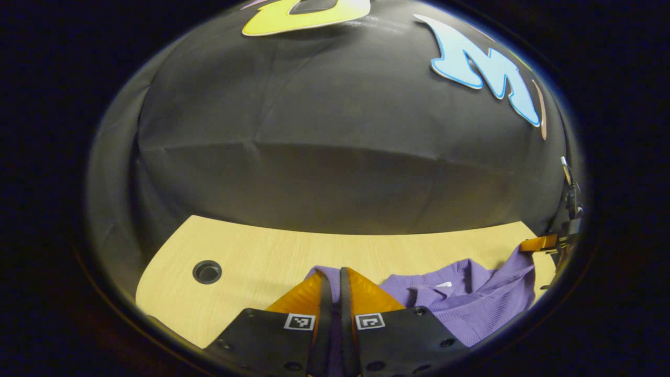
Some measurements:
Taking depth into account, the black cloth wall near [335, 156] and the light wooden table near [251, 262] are 0.243 m apart.
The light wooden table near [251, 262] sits 0.228 m from the camera.
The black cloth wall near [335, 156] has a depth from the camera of 0.269 m.
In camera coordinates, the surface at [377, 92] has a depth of 0.219 m.
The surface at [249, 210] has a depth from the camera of 0.328 m.
